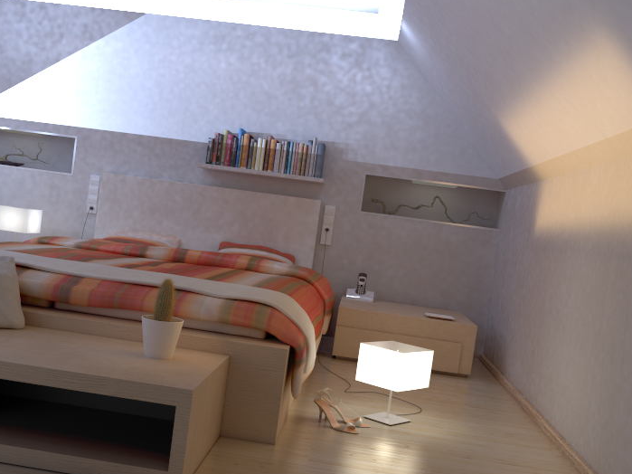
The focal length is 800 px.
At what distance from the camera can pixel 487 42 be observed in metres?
3.88

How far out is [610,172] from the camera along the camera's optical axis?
337cm

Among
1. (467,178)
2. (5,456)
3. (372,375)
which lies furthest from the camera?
(467,178)

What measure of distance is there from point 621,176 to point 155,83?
3.79m

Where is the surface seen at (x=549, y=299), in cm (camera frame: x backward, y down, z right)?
(-409, 32, 118)

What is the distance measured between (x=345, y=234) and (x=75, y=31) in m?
2.54

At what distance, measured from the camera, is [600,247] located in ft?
11.0

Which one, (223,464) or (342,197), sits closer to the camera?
(223,464)

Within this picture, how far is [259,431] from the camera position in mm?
2924

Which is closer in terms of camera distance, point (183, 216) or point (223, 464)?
point (223, 464)

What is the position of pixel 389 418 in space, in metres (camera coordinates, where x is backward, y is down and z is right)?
(-3.56, 0.81, 0.33)

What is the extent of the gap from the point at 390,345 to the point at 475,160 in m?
2.52

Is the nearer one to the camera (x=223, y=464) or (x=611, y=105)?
(x=223, y=464)

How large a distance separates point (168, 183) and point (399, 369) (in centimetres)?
305

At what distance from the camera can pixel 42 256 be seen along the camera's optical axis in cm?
365

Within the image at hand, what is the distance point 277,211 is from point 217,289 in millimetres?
2614

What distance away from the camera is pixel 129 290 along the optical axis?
3089mm

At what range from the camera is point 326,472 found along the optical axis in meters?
2.68

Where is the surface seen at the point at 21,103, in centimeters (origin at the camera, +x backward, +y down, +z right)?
(-606, -101, -224)

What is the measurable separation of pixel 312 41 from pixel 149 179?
157 cm

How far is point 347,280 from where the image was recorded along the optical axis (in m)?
5.93

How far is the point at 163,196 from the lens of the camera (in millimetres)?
5901

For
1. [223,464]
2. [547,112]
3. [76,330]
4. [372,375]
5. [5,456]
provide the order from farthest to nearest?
1. [547,112]
2. [372,375]
3. [76,330]
4. [223,464]
5. [5,456]
